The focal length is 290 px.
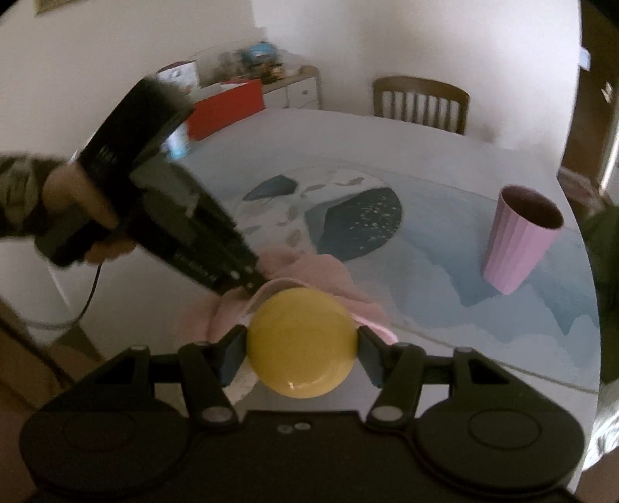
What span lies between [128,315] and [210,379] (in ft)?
1.025

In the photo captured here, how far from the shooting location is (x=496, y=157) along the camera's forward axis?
1.678 feet

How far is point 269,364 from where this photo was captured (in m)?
0.120

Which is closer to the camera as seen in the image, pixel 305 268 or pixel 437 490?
pixel 437 490

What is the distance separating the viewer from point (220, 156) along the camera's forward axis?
24.21 inches

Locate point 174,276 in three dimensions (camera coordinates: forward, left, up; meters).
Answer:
(0.350, 0.170, -0.014)

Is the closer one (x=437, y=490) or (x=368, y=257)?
(x=437, y=490)

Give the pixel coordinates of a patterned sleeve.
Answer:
[19, 194]

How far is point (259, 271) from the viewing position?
245 mm

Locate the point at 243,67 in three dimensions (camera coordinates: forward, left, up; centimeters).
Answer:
(119.3, 30.8, 101.7)

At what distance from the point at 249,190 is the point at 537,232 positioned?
1.402 ft

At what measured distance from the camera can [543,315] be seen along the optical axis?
0.243m

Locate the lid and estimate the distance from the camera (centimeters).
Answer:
[301,342], 12.0 centimeters

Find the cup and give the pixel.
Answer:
[522, 240]

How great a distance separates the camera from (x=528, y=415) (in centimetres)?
4.5

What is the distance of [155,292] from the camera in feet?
1.098

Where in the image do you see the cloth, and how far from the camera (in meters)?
[310,271], 0.236 meters

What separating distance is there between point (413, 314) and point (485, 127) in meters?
1.309

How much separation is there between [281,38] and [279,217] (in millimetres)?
1429

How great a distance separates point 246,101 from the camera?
31.14 inches

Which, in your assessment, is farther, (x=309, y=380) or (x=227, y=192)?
(x=227, y=192)

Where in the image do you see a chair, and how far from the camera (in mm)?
[421,103], 1146 mm

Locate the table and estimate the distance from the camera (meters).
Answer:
[483, 163], 0.493 meters
